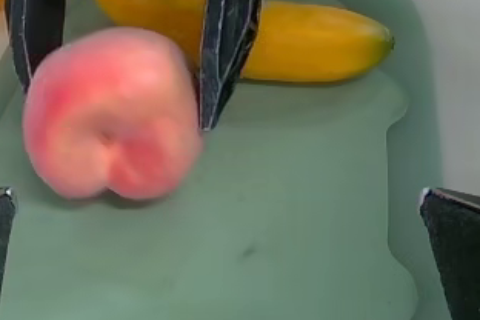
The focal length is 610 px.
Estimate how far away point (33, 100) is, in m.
0.221
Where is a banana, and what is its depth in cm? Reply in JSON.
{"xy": [308, 42], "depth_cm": 25.7}
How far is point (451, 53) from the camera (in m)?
0.286
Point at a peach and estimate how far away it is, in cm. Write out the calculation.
Pixel: (110, 116)
Edges: (23, 113), (197, 113)
Apparent size = 197 - 23 = 174 px
True size ≈ 6.4 cm
Depth = focal length * true size / apparent size = 610 * 6.4 / 174 = 22.4 cm
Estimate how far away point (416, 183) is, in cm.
23.8
